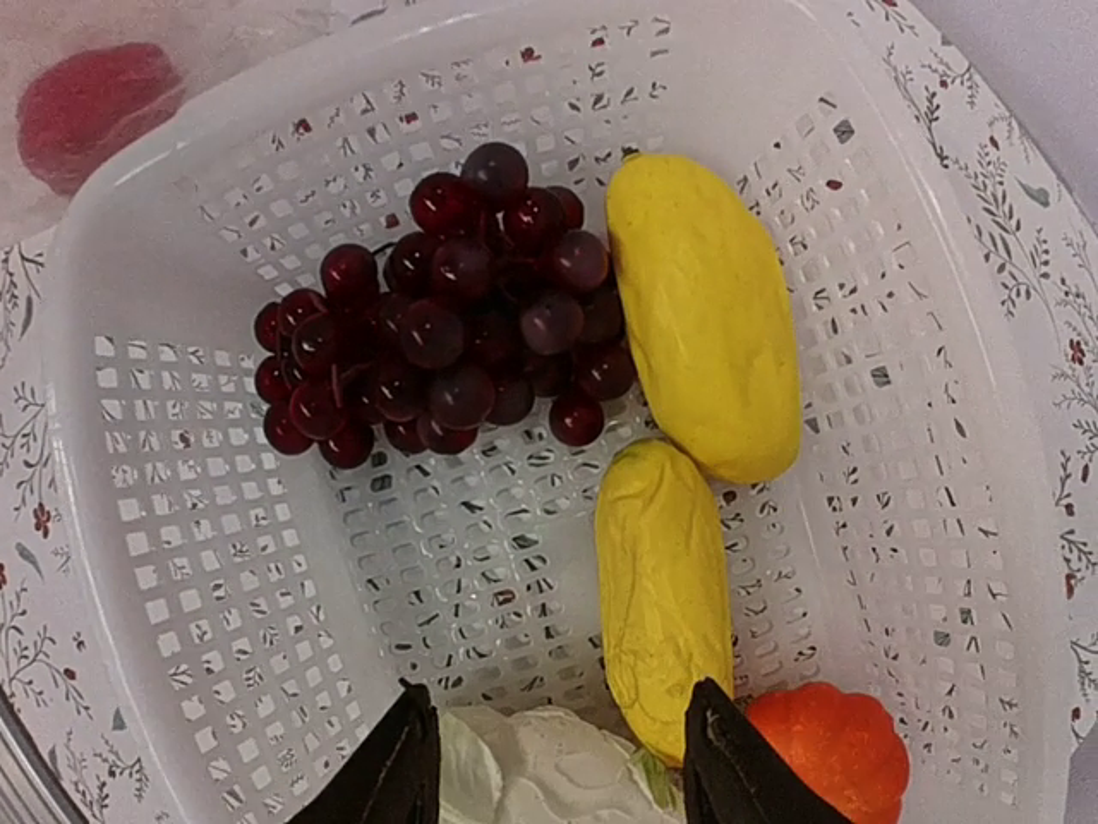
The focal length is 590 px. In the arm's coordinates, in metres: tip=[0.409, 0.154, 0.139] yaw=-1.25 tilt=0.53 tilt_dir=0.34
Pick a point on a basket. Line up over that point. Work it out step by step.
Basket: pixel (268, 587)
Going straight down, the gripper lands at: (560, 572)
Gap right in the image ≈ -0.104 m
Gap up in the image ≈ -0.001 m
Image right, in the arm's axes = (cos(yaw), sin(yaw)) = (cos(-1.25), sin(-1.25)) = (0.315, -0.949)
Image up, in the arm's axes = (-sin(yaw), cos(yaw)) = (0.949, 0.315)
Move = gap right × image right + gap up × image up = -0.104 × (0.315, -0.949) + (-0.001) × (0.949, 0.315) = (-0.034, 0.098) m
Target = tip + move = (0.409, 0.154) + (-0.034, 0.098) = (0.375, 0.252) m
Length of the move = √((-0.034)² + 0.098²) = 0.104 m
Lined up to begin with (within 0.02 m)? 0.104 ≥ 0.02, so no
